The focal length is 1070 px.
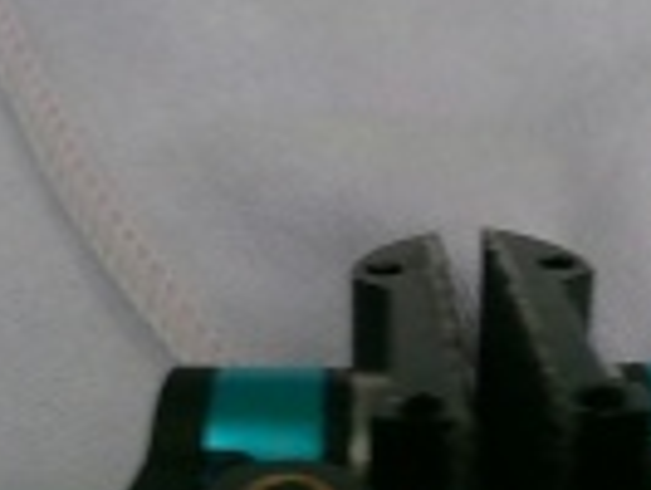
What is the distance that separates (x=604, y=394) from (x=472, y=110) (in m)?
0.066

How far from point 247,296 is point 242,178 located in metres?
0.024

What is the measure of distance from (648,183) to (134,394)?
2.59 inches

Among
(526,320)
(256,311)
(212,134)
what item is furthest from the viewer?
(212,134)

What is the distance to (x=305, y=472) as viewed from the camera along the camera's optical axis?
0.236 feet

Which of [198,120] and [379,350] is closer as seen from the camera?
[379,350]

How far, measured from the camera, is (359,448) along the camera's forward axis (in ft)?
0.262

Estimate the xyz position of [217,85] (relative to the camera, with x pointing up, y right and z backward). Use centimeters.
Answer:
(2.1, -1.4, -14.0)

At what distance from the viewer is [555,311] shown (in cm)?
8.7

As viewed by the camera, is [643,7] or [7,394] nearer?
[7,394]

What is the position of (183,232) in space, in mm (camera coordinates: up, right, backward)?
(1, -17, -128)

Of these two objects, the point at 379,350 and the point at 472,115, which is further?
the point at 472,115

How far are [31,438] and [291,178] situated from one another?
0.043 metres

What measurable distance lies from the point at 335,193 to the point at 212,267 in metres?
0.018

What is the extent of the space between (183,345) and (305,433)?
4.0cm

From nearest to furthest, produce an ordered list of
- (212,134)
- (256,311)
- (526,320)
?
(526,320) → (256,311) → (212,134)

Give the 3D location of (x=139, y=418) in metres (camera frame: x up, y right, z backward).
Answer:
(-0.019, -0.020, -0.115)

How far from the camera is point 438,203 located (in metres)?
0.128

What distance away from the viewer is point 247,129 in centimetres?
13.6

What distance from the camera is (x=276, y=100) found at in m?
0.138

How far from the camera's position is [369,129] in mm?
135

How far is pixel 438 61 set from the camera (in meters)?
0.141

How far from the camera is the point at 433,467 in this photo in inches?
3.01
